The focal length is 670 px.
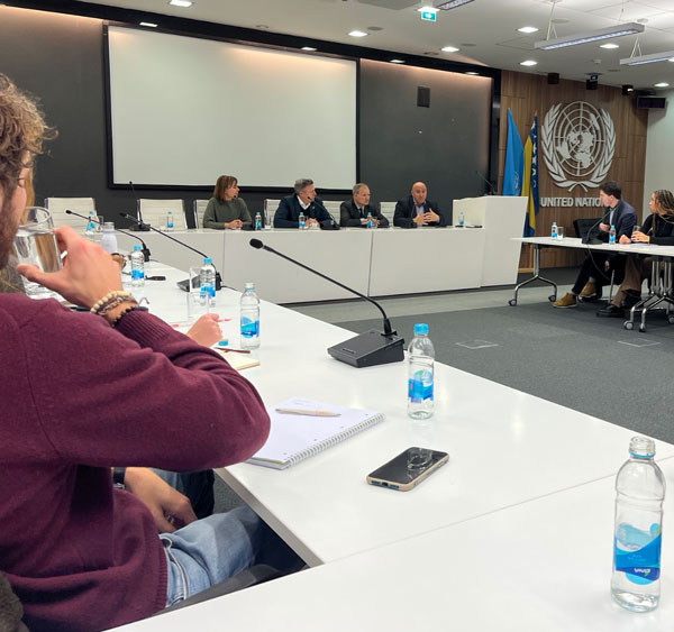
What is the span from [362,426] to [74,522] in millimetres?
713

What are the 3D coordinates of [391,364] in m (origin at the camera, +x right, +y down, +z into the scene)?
(0.17, 0.15, 2.03)

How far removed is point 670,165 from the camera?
1168 cm

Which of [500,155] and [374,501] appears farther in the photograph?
[500,155]

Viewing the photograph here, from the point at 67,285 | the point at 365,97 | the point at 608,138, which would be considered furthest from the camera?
the point at 608,138

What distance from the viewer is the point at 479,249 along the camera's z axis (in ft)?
25.3

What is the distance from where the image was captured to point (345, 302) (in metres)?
7.02

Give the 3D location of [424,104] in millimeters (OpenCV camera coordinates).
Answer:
(1230, -2983, 9445)

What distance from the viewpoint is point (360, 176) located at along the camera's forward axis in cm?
899

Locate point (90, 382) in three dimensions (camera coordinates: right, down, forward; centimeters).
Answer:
(-28, 7, 75)

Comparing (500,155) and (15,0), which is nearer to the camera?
(15,0)

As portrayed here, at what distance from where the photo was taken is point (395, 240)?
7.12 metres

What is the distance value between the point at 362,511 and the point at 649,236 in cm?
652

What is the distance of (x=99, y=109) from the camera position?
7.24 meters

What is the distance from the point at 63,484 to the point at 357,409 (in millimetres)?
847

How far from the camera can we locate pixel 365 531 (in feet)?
3.35

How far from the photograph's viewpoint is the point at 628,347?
5129mm

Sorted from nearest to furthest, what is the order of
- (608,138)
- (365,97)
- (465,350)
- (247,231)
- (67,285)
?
(67,285) → (465,350) → (247,231) → (365,97) → (608,138)

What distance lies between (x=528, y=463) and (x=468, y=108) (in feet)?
30.9

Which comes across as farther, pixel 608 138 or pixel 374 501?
pixel 608 138

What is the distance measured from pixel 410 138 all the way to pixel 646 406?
6.52 m

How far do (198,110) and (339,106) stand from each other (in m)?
1.89

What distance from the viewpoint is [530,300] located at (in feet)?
24.1
